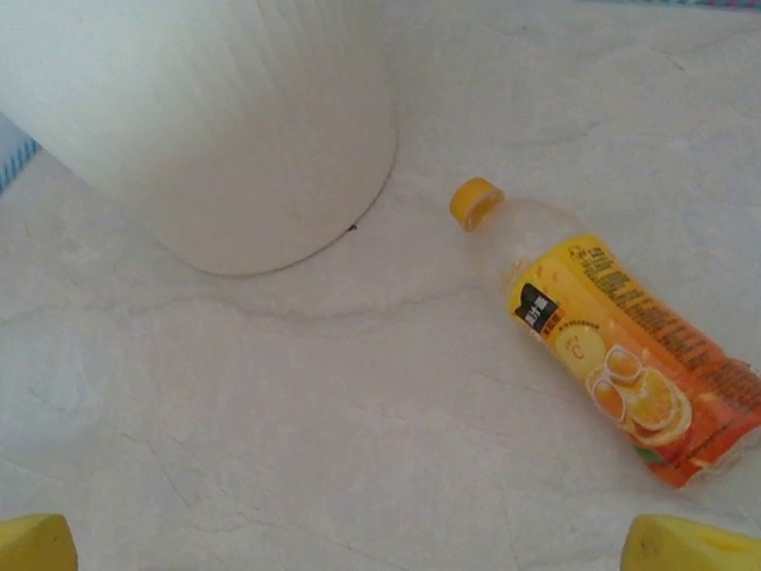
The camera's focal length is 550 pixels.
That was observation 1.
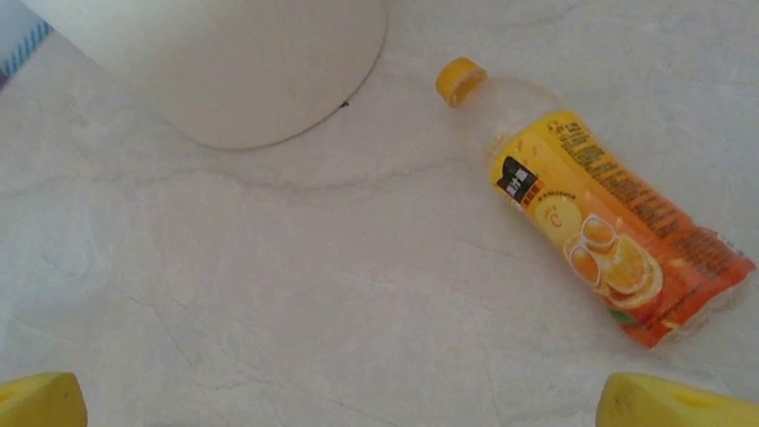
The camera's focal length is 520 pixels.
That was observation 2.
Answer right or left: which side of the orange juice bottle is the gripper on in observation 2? left
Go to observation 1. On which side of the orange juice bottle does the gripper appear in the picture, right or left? left
